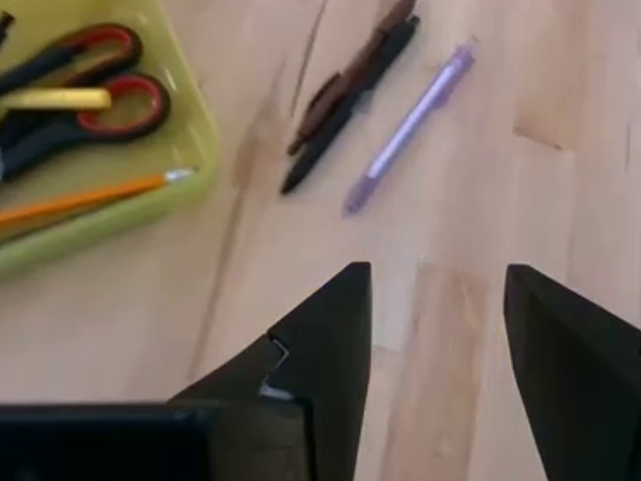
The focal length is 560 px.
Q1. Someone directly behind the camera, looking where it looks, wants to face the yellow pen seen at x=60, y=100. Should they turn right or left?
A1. Left

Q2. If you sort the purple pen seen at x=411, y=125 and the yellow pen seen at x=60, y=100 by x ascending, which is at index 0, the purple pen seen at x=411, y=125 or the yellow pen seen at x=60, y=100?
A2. The yellow pen

